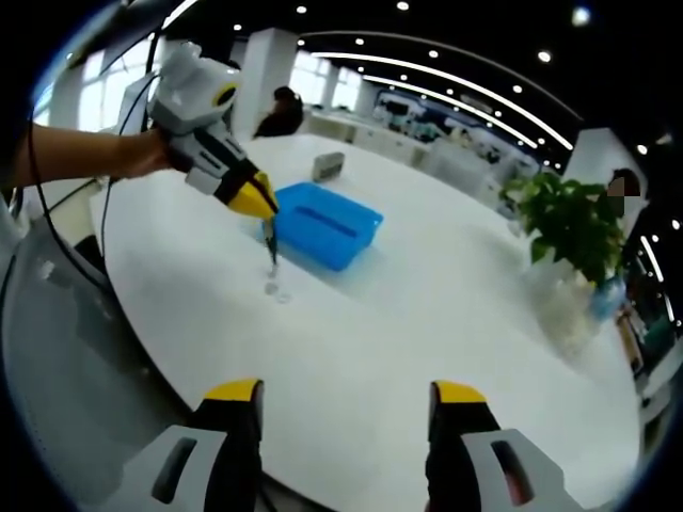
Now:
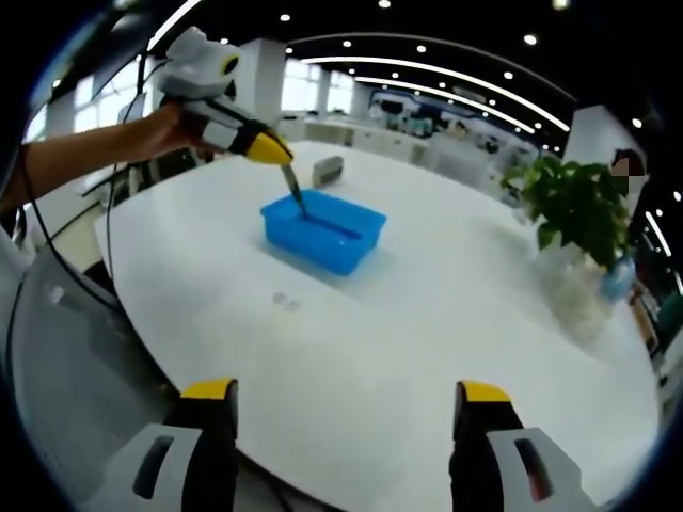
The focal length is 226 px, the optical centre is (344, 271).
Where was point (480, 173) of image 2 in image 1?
[479, 182]
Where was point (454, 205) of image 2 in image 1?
[450, 211]
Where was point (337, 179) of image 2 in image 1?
[337, 175]
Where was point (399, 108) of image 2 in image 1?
[404, 110]
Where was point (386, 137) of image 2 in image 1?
[388, 137]
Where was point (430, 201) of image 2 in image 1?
[427, 205]
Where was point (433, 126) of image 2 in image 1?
[436, 131]
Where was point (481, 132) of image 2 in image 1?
[484, 142]
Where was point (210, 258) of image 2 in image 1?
[204, 245]
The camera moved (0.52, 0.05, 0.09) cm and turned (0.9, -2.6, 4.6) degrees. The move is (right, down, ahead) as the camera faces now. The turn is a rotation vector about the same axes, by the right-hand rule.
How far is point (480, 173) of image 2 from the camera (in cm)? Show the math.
Match in image 1: (479, 182)
Lens distortion: too large to triangulate
Estimated depth ≈ 119.4 cm
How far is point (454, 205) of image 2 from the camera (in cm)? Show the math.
Match in image 1: (450, 211)
Lens distortion: too large to triangulate
Estimated depth ≈ 63.3 cm
